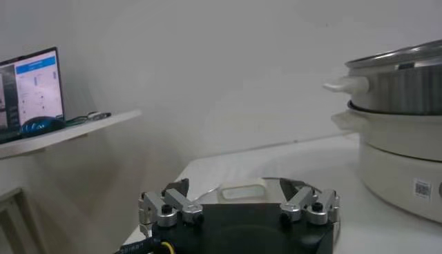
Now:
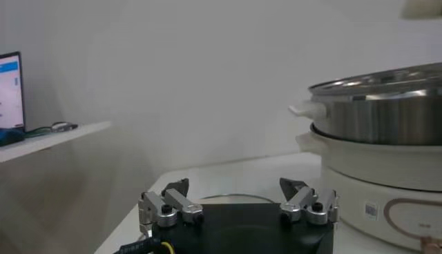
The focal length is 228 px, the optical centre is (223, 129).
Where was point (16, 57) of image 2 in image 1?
[54, 52]
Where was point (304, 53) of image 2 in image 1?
[335, 31]
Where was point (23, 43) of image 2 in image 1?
[59, 39]
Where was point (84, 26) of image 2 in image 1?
[112, 18]
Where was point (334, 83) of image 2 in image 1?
[375, 57]
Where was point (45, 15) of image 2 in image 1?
[77, 10]
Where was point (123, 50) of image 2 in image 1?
[150, 40]
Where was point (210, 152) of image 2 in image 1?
[238, 139]
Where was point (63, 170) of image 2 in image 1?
[98, 158]
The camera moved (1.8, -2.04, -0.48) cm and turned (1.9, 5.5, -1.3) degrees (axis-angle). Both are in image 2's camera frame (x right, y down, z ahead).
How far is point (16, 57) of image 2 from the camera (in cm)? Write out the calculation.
Same point in image 1: (54, 52)
Lens distortion: small
With the camera's turn undone = (54, 52) rotated by (-1.9, -5.5, 1.3) degrees = (22, 50)
Shift in y = 50 - 57 = -7 px, too small to triangulate
Depth ≈ 67.8 cm
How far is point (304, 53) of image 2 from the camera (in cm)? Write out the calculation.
Same point in image 1: (335, 31)
Lens distortion: small
With the camera's turn undone = (335, 31) rotated by (-1.9, -5.5, 1.3) degrees = (310, 46)
Shift in y = 46 - 53 = -7 px, too small to triangulate
Depth ≈ 66.8 cm
